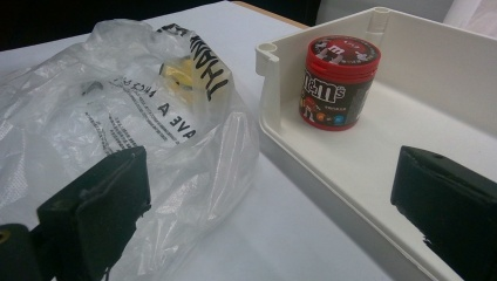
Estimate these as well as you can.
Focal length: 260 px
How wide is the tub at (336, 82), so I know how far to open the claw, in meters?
0.058

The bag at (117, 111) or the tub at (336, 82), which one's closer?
tub

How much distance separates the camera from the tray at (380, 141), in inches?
9.9

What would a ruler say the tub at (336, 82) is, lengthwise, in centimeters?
9.2

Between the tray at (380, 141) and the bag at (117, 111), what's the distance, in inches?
10.7

